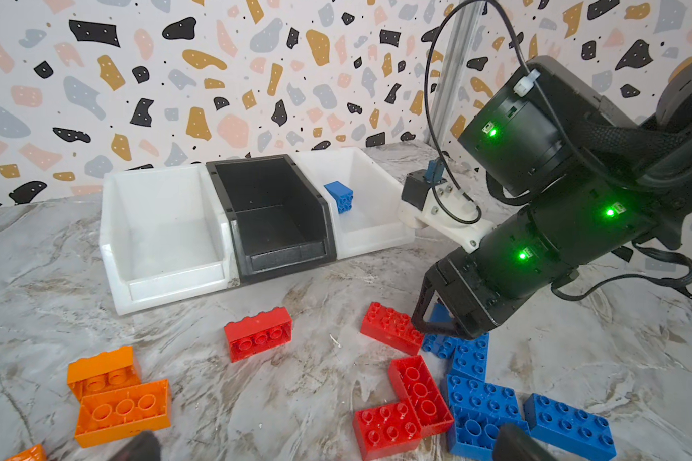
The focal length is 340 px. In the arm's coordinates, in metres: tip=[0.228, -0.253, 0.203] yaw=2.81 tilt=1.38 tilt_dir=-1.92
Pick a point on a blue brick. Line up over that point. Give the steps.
Blue brick: pixel (474, 396)
Going straight down, the gripper lands: below the image
Gap right in the image ~ 0.156 m
Gap up in the image ~ 0.128 m
Image right, in the arm's axes = (cos(yaw), sin(yaw)) = (cos(2.81), sin(2.81)) = (-0.946, 0.326)
Image up, in the arm's axes = (-sin(yaw), cos(yaw)) = (-0.326, -0.946)
Move = gap right * image right + gap up * image up = 0.156 * (-0.946, 0.326) + 0.128 * (-0.326, -0.946) = (-0.189, -0.070) m
Target = tip + move = (0.228, -0.253) + (-0.189, -0.070) = (0.039, -0.323) m
Distance to move = sqrt((-0.189)**2 + (-0.070)**2) = 0.202 m
Lined up before the move (within 0.02 m)? 0.202 >= 0.02, so no
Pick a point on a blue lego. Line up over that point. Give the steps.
Blue lego: pixel (565, 427)
Going straight down, the gripper lands: below the image
Gap right in the image ~ 0.230 m
Gap up in the image ~ 0.104 m
Image right, in the arm's axes = (cos(yaw), sin(yaw)) = (cos(2.81), sin(2.81)) = (-0.946, 0.326)
Image up, in the arm's axes = (-sin(yaw), cos(yaw)) = (-0.326, -0.946)
Move = gap right * image right + gap up * image up = 0.230 * (-0.946, 0.326) + 0.104 * (-0.326, -0.946) = (-0.251, -0.023) m
Target = tip + move = (0.228, -0.253) + (-0.251, -0.023) = (-0.023, -0.276) m
Distance to move = sqrt((-0.251)**2 + (-0.023)**2) = 0.252 m
Lined up before the move (within 0.02 m)? 0.252 >= 0.02, so no
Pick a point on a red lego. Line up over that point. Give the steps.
Red lego: pixel (263, 331)
Going straight down, the gripper lands: below the image
Gap right in the image ~ -0.042 m
Gap up in the image ~ 0.182 m
Image right, in the arm's axes = (cos(yaw), sin(yaw)) = (cos(2.81), sin(2.81)) = (-0.946, 0.326)
Image up, in the arm's axes = (-sin(yaw), cos(yaw)) = (-0.326, -0.946)
Move = gap right * image right + gap up * image up = -0.042 * (-0.946, 0.326) + 0.182 * (-0.326, -0.946) = (-0.020, -0.186) m
Target = tip + move = (0.228, -0.253) + (-0.020, -0.186) = (0.208, -0.439) m
Distance to move = sqrt((-0.020)**2 + (-0.186)**2) = 0.187 m
Lined up before the move (within 0.02 m)? 0.187 >= 0.02, so no
